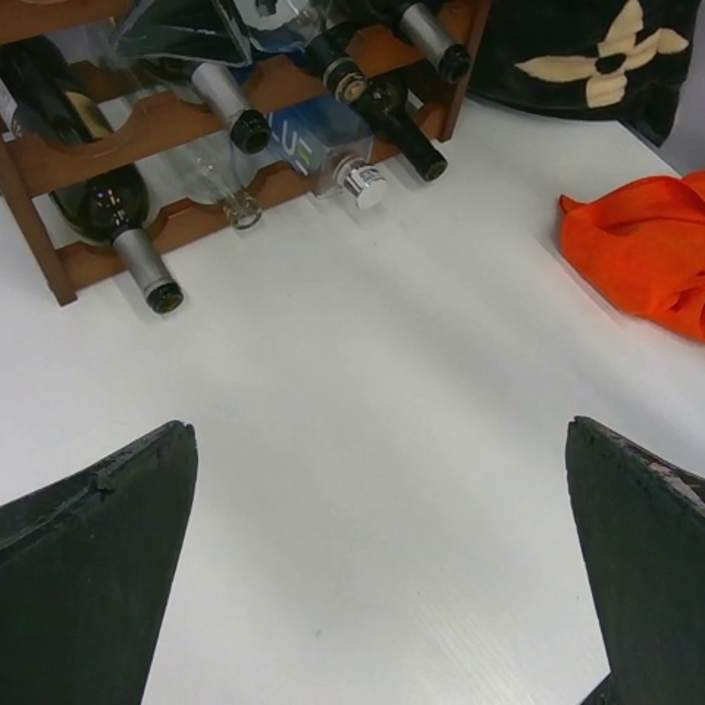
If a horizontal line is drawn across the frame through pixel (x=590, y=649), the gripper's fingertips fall above it.
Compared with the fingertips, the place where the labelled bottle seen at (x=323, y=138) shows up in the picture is higher.
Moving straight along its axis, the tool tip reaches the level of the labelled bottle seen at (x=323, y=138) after 16.1 inches.
